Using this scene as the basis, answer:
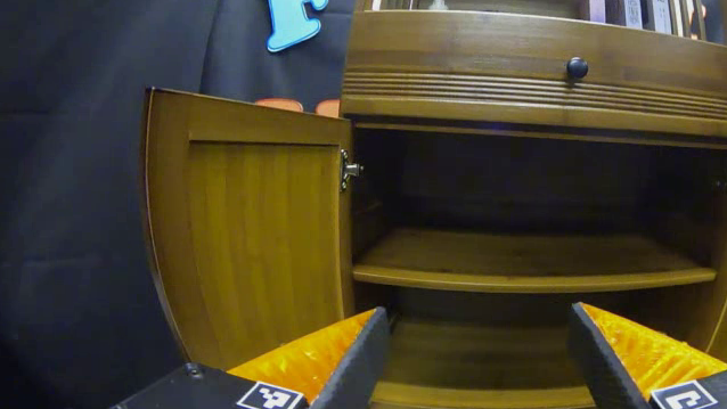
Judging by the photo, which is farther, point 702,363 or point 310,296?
point 310,296

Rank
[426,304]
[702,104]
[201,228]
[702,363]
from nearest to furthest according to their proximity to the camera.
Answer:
[702,363] < [201,228] < [702,104] < [426,304]

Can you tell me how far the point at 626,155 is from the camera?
0.562m

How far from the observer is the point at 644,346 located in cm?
8.2

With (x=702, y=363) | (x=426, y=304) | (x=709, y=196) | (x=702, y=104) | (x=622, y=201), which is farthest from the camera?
(x=426, y=304)

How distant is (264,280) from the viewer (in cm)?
29.0

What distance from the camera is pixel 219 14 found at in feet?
2.698

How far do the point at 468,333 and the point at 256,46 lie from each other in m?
0.934

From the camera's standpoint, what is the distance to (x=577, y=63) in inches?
12.20

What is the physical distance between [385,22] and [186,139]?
0.295 m

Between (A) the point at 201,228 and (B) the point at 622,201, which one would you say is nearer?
(A) the point at 201,228

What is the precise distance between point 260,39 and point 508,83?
759 millimetres

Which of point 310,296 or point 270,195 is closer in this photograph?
point 270,195

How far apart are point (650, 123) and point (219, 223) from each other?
0.428 m

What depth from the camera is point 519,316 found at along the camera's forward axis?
28.65 inches

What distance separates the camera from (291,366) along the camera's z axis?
0.344 feet

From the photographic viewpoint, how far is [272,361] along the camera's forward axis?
107 millimetres

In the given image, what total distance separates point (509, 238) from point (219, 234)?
1.623 ft

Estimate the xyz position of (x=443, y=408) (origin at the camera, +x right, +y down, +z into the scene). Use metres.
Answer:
(0.089, 0.369, 0.488)

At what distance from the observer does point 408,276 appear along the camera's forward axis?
428 mm

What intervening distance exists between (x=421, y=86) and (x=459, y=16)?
10.5 centimetres

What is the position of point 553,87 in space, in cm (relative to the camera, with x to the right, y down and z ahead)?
(19.9, -14.3, 33.1)

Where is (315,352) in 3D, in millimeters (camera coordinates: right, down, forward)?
(-20, 55, 113)
